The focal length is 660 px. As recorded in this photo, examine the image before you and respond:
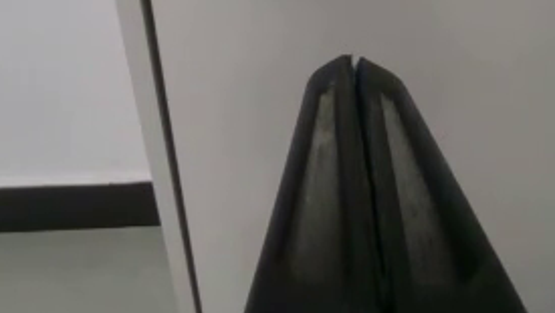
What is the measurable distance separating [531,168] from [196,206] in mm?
145

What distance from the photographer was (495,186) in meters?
0.29

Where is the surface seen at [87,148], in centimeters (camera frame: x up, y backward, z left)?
(0.9, -68.7, 19.3)

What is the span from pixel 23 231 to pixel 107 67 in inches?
9.83

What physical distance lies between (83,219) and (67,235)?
1.25 inches

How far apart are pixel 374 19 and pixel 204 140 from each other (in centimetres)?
8.0

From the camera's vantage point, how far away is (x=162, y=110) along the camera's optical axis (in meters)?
0.24

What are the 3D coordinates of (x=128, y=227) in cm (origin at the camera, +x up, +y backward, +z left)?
(-7.8, -76.1, 16.7)

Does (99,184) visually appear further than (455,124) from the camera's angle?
Yes

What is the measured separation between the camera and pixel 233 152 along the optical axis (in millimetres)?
258

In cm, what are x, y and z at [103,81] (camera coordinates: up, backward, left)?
(7.1, -62.5, 16.2)

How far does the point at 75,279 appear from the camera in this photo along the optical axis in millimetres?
723

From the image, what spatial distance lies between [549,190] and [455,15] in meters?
0.12

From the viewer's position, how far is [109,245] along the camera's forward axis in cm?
75.0

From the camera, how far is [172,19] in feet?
0.68

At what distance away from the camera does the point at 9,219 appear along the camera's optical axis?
74.1 centimetres

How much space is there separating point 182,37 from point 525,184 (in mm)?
170

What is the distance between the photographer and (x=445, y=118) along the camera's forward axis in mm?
253

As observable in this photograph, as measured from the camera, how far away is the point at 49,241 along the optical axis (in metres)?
0.75
